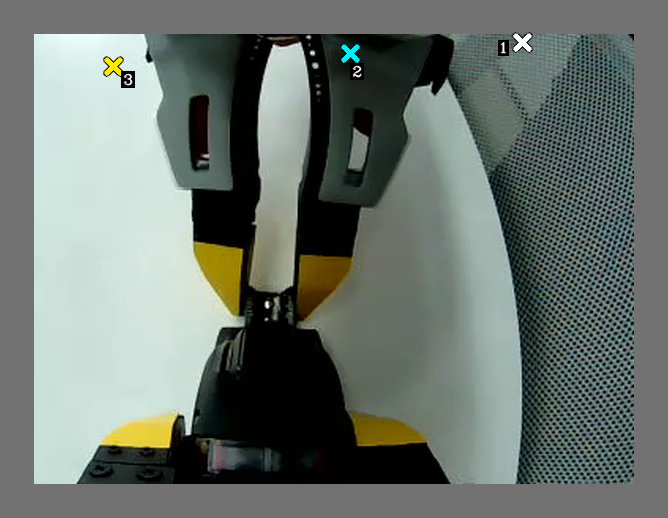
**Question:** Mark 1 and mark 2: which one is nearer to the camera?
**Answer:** Mark 2, by the look of it.

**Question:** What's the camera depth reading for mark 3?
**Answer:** About 20.4 centimetres from the camera.

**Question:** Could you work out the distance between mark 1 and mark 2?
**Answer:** They're about 24.1 centimetres apart.

